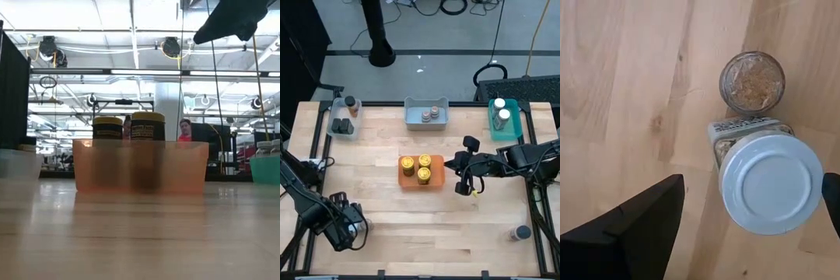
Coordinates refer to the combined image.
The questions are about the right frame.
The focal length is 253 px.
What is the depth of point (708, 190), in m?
0.220
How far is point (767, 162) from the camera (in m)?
0.102
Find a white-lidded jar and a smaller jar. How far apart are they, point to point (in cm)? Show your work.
White-lidded jar: at (770, 184), depth: about 10.4 cm
Smaller jar: at (753, 80), depth: about 14.5 cm
Offset in the image plane: about 5.3 cm
Depth offset = 14.5 - 10.4 = 4.1 cm
Straight-line distance = sqrt(offset in the image plane^2 + depth offset^2) = sqrt(5.3^2 + 4.1^2) = 6.7 cm
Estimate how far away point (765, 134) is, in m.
0.104
